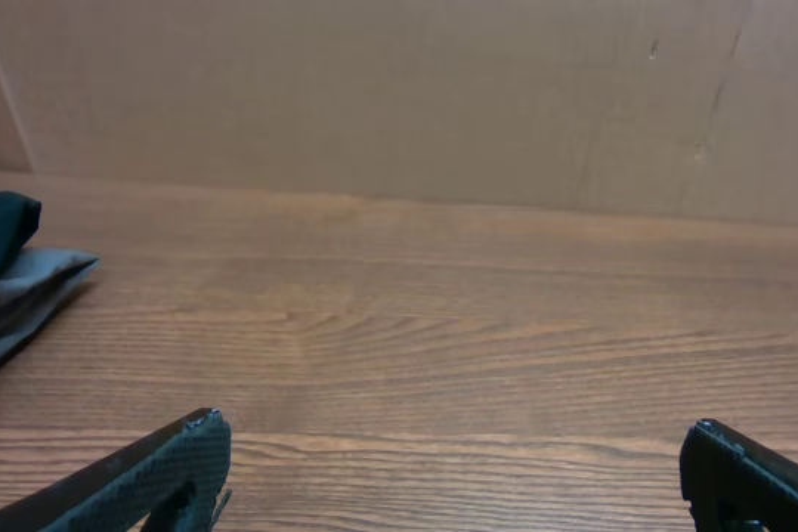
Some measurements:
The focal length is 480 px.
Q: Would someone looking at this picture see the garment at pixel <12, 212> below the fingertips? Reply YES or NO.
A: NO
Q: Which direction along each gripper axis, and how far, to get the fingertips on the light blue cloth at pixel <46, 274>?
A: left 28.6 centimetres / down 7.7 centimetres / forward 22.2 centimetres
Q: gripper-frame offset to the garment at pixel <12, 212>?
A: left 29.8 centimetres / down 3.4 centimetres / forward 22.9 centimetres
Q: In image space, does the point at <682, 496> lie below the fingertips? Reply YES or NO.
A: YES
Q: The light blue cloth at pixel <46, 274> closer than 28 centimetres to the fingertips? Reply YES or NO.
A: NO
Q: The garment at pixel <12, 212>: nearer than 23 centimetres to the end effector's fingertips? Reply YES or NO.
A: NO
